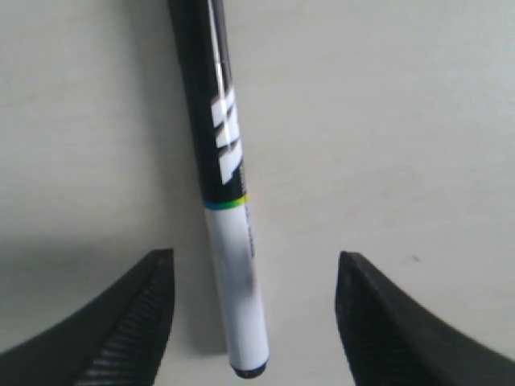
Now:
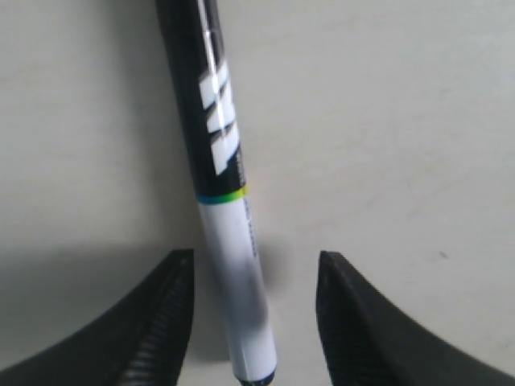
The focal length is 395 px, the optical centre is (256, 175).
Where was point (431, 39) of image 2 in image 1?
[406, 72]
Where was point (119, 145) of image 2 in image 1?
[135, 156]
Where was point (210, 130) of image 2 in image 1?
[218, 146]
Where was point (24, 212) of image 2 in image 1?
[45, 215]
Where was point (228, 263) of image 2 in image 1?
[229, 262]
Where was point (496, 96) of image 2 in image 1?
[460, 121]
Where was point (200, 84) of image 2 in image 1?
[212, 106]
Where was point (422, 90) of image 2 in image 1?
[398, 115]
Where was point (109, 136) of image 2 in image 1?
[126, 148]
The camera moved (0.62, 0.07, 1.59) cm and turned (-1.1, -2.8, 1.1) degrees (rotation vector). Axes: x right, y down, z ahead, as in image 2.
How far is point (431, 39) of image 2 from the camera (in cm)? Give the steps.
Match in image 1: (406, 72)
Lens distortion: small
Without the rotation = (406, 72) rotated by (1.1, 2.8, -1.1) degrees = (427, 59)
Parallax in y = 59 - 39 = 20 px
Pixels from centre = 59 - 175 = -116 px
Depth = (focal length * move down - pixels from centre * move ahead) / parallax = (395 * 0.07 - (-116) * 1.59) / 20 = (27.65 - (-184.44)) / 20 = 212.09 / 20 = 10.6 cm
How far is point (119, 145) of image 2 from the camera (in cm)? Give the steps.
Match in image 1: (135, 156)
Lens distortion: small
Without the rotation = (135, 156) rotated by (1.1, 2.8, -1.1) degrees = (155, 151)
Parallax in x = 155 - 119 = 36 px
Pixels from centre = 155 - 256 = -101 px
Depth = (focal length * move right - pixels from centre * move ahead) / parallax = (395 * 0.62 - (-101) * 1.59) / 36 = (244.9 - (-160.59)) / 36 = 405.49 / 36 = 11.3 cm
